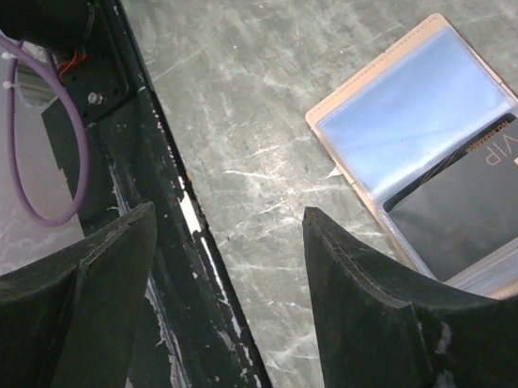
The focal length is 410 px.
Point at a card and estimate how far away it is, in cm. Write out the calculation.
Pixel: (502, 184)
Opposite edges: (455, 150), (515, 237)
Apparent span = √((515 - 455)² + (237 - 150)²) = 106 px
Real span ≈ 5.4 cm
Depth = focal length × real span / apparent span = 410 × 5.4 / 106 = 20.9 cm
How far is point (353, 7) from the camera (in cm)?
27.8
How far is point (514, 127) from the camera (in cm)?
21.4
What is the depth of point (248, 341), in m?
0.298
